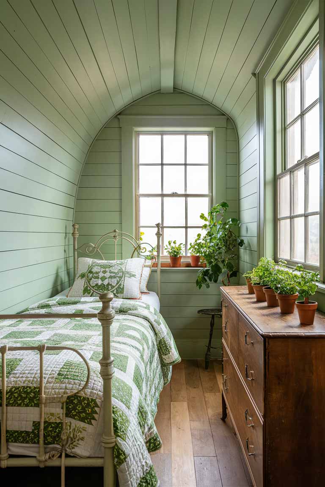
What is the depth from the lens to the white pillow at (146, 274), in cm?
332.6
